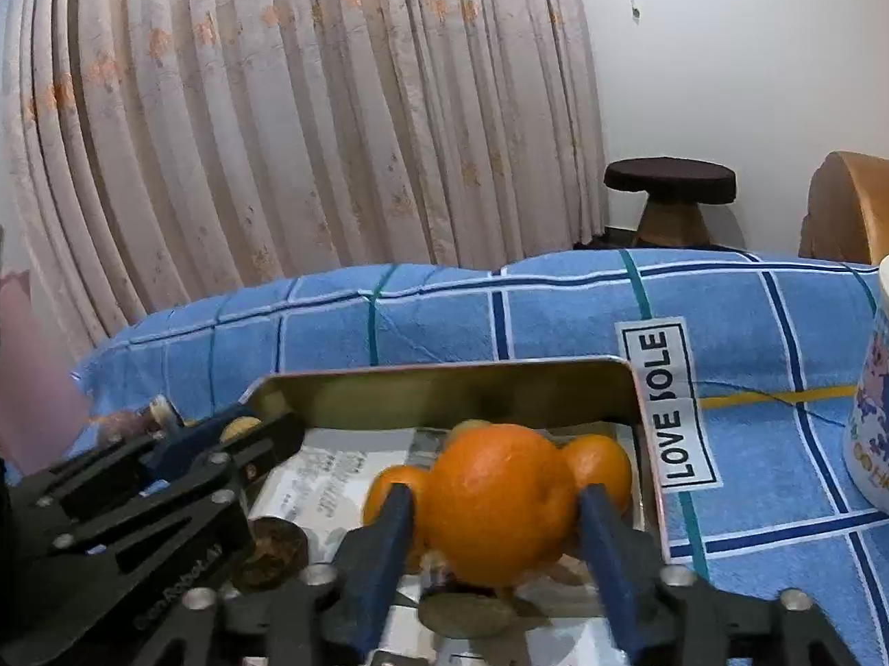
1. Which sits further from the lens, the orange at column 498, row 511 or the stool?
stool
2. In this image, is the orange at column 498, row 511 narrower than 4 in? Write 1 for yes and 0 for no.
1
